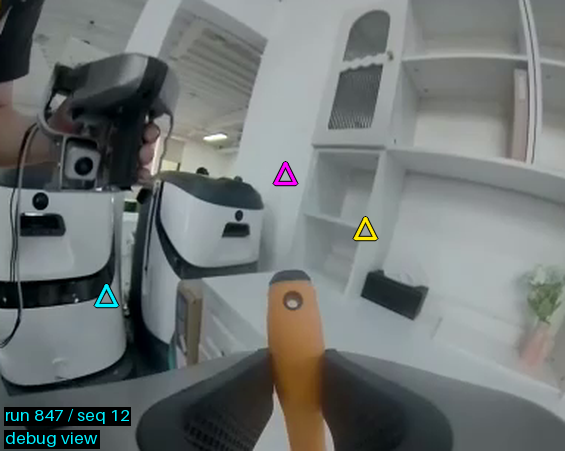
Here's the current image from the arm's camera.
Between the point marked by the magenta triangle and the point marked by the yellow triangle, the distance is twenty-nine inches.
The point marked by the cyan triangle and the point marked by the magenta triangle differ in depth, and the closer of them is the point marked by the cyan triangle.
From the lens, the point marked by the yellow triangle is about twenty-six inches away.
